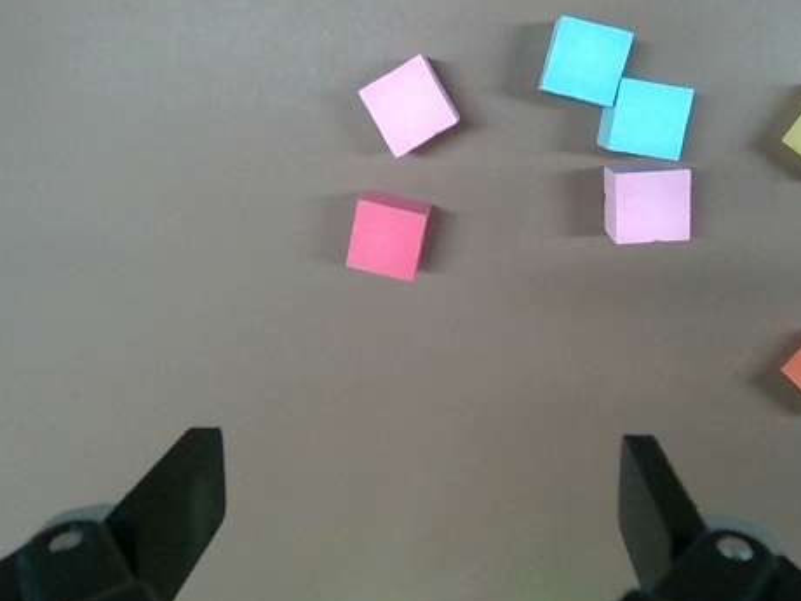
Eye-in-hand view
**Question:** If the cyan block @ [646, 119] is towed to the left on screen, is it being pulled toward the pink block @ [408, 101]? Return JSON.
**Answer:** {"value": "yes"}

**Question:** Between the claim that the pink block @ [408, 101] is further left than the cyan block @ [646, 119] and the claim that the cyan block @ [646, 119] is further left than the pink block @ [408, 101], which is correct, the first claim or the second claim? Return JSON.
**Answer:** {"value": "the first claim"}

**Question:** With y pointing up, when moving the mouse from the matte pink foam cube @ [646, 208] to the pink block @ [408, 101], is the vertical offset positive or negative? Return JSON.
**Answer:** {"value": "positive"}

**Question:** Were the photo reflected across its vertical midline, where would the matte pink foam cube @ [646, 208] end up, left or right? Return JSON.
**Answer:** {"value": "left"}

